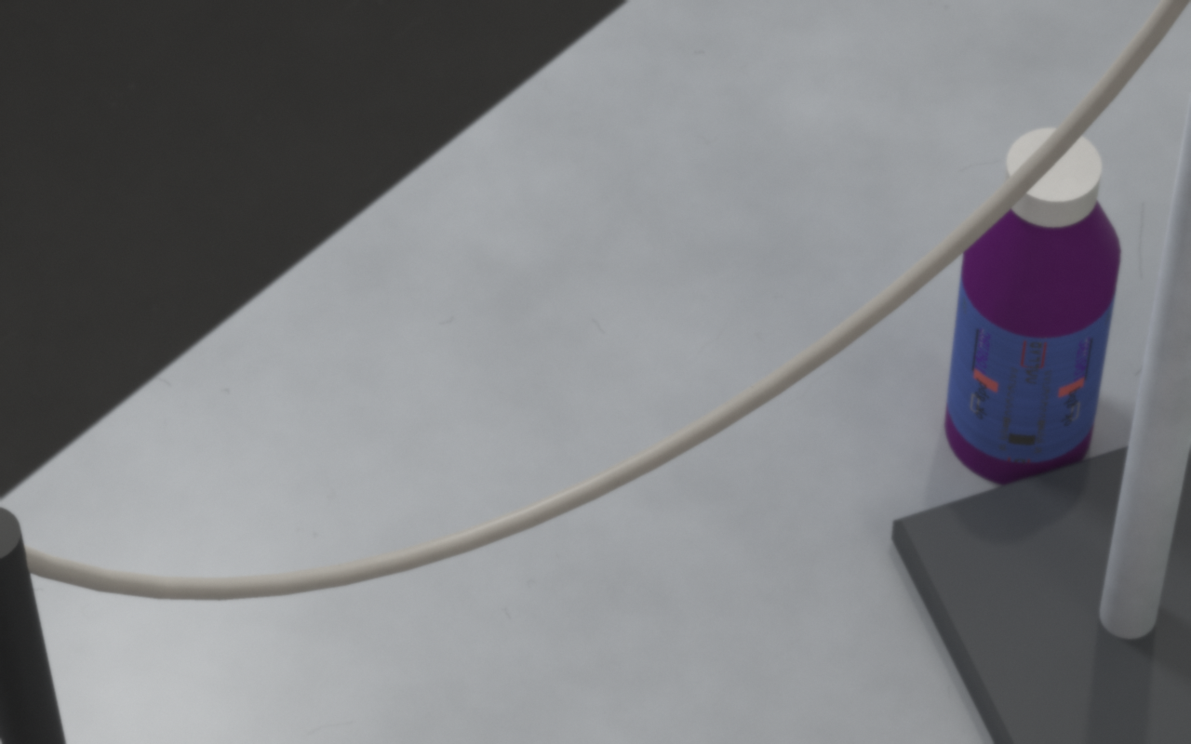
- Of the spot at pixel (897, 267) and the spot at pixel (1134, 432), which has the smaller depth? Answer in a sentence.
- The spot at pixel (1134, 432) is nearer.
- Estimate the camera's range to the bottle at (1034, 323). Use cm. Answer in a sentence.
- I'd estimate 132 cm.
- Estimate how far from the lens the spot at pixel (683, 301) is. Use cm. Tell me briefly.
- Maybe 144 cm.
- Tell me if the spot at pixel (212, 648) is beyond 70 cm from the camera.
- yes
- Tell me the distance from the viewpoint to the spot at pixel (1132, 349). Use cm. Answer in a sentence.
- I'd say 143 cm.
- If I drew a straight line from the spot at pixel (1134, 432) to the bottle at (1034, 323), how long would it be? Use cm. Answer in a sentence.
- I get 7 cm.
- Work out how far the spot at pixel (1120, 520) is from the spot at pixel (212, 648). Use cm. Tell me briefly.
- Approximately 30 cm.
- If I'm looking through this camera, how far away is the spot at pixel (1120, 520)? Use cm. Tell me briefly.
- About 129 cm from the camera.
